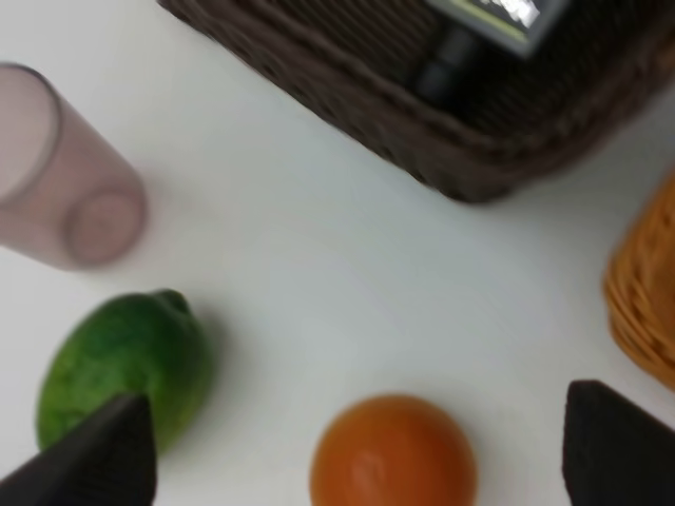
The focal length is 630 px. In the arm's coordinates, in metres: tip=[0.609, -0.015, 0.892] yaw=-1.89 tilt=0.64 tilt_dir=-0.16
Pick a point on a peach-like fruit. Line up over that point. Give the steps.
Peach-like fruit: pixel (393, 452)
Where the gripper would land: (391, 414)
Offset right in the image ≈ 0.002 m
Offset up in the image ≈ -0.014 m
Image right, in the arm's axes = (cos(yaw), sin(yaw)) = (cos(-1.89), sin(-1.89)) = (-0.314, -0.949)
Image up, in the arm's axes = (-sin(yaw), cos(yaw)) = (0.949, -0.314)
Move = offset right * image right + offset up * image up = 0.002 * (-0.314, -0.949) + (-0.014) * (0.949, -0.314) = (-0.014, 0.002) m
Goal = tip + move = (0.609, -0.015) + (-0.014, 0.002) = (0.595, -0.013) m
Distance to move = sqrt((-0.014)^2 + 0.002^2) = 0.014 m
Lined up to begin with (within 0.02 m)? 0.014 < 0.02, so yes
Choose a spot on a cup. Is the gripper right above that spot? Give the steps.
Cup: pixel (53, 168)
Where the gripper would land: (391, 414)
Offset right in the image ≈ -0.136 m
Offset up in the image ≈ 0.102 m
Image right, in the arm's axes = (cos(yaw), sin(yaw)) = (cos(-1.89), sin(-1.89)) = (-0.314, -0.949)
Image up, in the arm's axes = (-sin(yaw), cos(yaw)) = (0.949, -0.314)
Move = offset right * image right + offset up * image up = -0.136 * (-0.314, -0.949) + 0.102 * (0.949, -0.314) = (0.140, 0.097) m
Goal = tip + move = (0.609, -0.015) + (0.140, 0.097) = (0.749, 0.082) m
Distance to move = sqrt(0.140^2 + 0.097^2) = 0.170 m
Lined up (within 0.02 m)? 0.170 >= 0.02, so no
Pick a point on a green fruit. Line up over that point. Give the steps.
Green fruit: pixel (116, 365)
Where the gripper would land: (391, 414)
Offset right in the image ≈ -0.110 m
Offset up in the image ≈ 0.021 m
Image right, in the arm's axes = (cos(yaw), sin(yaw)) = (cos(-1.89), sin(-1.89)) = (-0.314, -0.949)
Image up, in the arm's axes = (-sin(yaw), cos(yaw)) = (0.949, -0.314)
Move = offset right * image right + offset up * image up = -0.110 * (-0.314, -0.949) + 0.021 * (0.949, -0.314) = (0.054, 0.098) m
Goal = tip + move = (0.609, -0.015) + (0.054, 0.098) = (0.663, 0.083) m
Distance to move = sqrt(0.054^2 + 0.098^2) = 0.112 m
Lined up to begin with (within 0.02 m)? 0.112 >= 0.02, so no
